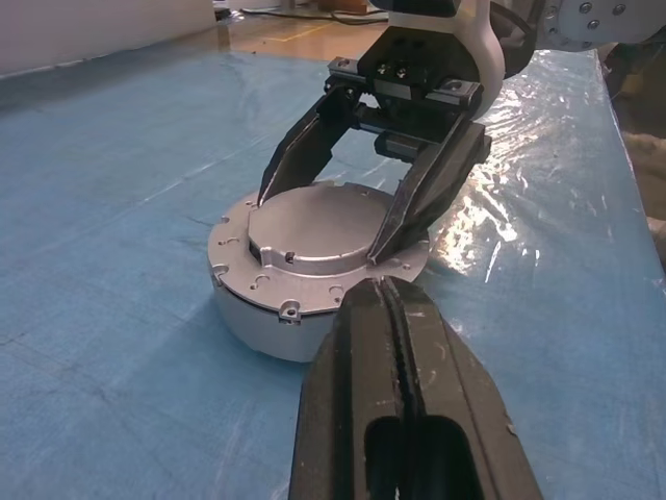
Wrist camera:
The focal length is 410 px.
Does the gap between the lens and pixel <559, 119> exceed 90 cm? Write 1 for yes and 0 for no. 0
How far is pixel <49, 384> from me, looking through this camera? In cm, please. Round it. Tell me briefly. Pixel <49, 384> has a depth from the camera of 15 cm.
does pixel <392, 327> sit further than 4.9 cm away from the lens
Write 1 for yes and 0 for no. 1
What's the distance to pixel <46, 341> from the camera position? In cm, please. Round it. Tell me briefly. Pixel <46, 341> is at a depth of 17 cm.
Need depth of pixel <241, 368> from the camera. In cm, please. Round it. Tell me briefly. Relative to the camera, pixel <241, 368> sits at a depth of 16 cm.
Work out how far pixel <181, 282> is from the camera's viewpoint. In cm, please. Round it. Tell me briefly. The depth of pixel <181, 282> is 20 cm.
